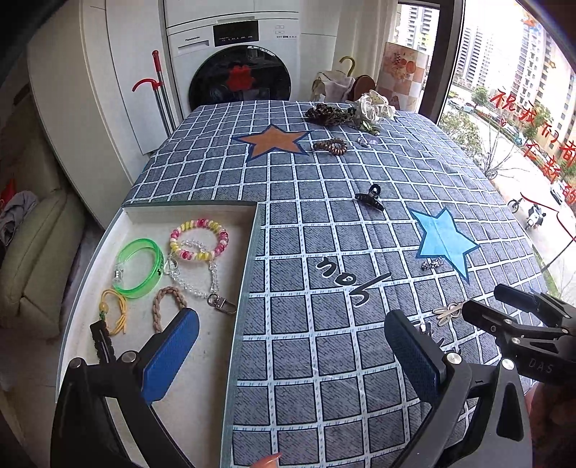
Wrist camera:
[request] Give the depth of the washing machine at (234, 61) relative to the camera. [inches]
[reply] roughly 27.4 in
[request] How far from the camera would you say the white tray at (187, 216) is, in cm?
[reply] roughly 25.6 cm
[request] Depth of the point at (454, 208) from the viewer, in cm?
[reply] roughly 29.5 cm
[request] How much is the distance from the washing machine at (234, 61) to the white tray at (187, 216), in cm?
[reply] roughly 89.2 cm
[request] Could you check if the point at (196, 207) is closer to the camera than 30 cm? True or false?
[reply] true
